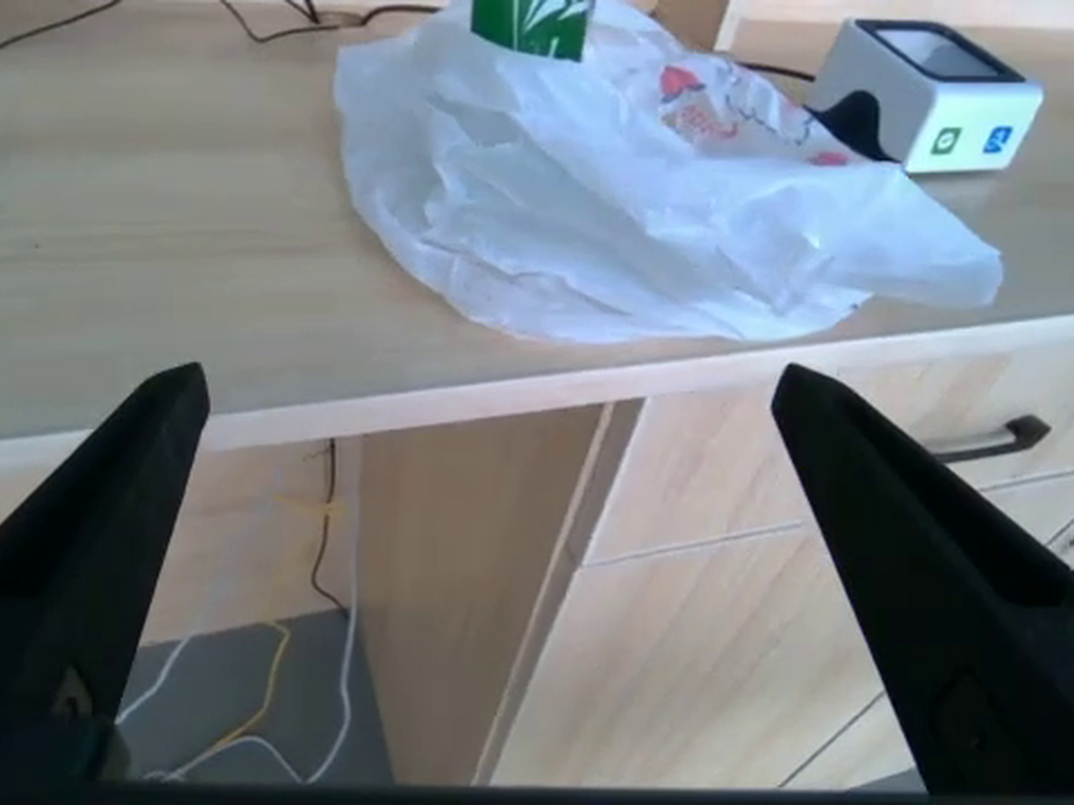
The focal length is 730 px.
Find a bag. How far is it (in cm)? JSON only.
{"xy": [609, 193], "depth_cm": 24.8}
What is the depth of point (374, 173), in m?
0.366
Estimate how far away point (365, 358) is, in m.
0.282
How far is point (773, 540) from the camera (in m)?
0.451
